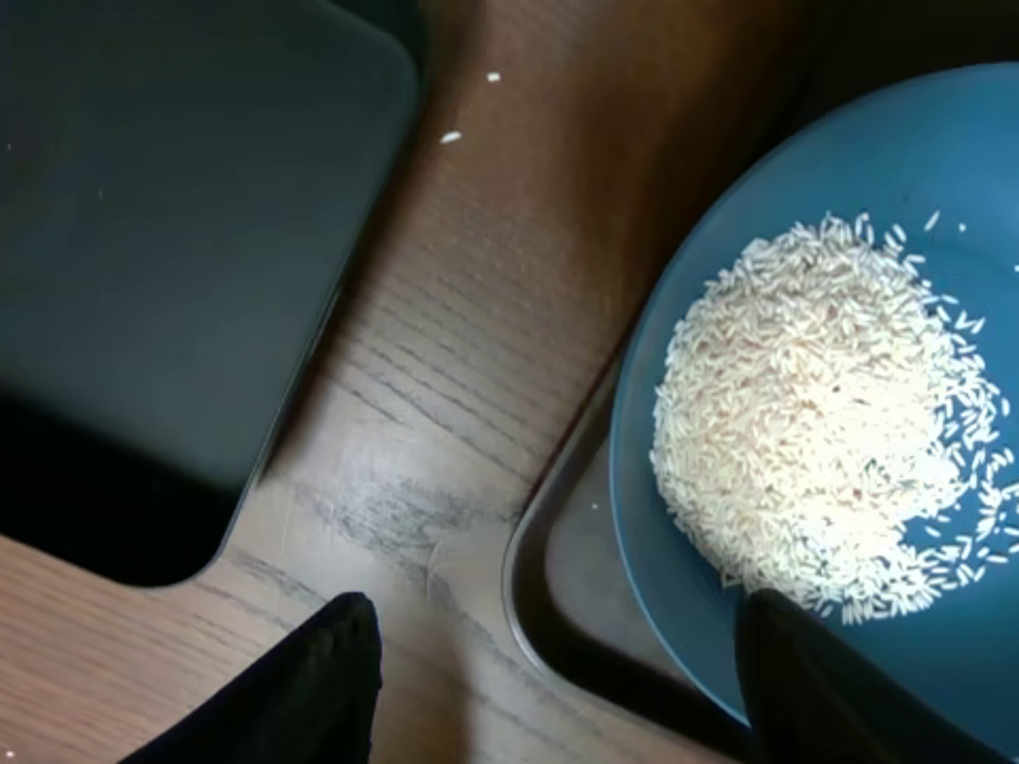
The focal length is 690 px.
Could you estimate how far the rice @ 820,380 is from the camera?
22.1 centimetres.
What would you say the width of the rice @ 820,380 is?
Probably around 10.6 centimetres.
